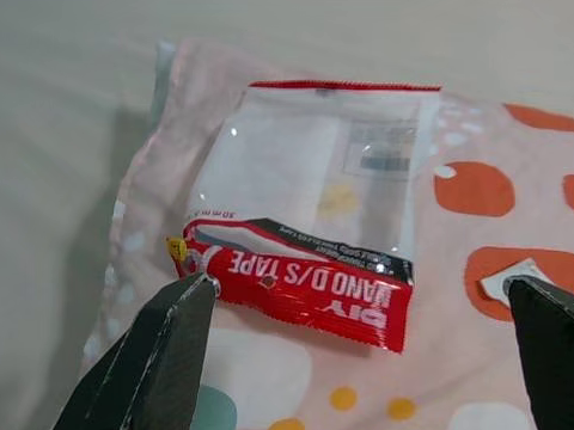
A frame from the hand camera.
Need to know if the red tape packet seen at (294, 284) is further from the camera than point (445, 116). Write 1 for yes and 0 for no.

0

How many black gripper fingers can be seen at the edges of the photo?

Two black gripper fingers can be seen.

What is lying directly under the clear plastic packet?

a pink patterned cloth

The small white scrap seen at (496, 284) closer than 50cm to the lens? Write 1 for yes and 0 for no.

1

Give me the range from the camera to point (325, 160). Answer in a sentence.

From the lens, point (325, 160) is about 28.1cm away.

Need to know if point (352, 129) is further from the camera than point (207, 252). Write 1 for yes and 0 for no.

1

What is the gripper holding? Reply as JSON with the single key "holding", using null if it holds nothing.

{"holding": null}

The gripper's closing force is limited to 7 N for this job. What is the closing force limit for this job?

The closing force limit is 7 N.

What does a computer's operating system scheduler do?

It decides which program or task gets to use the processor and when.

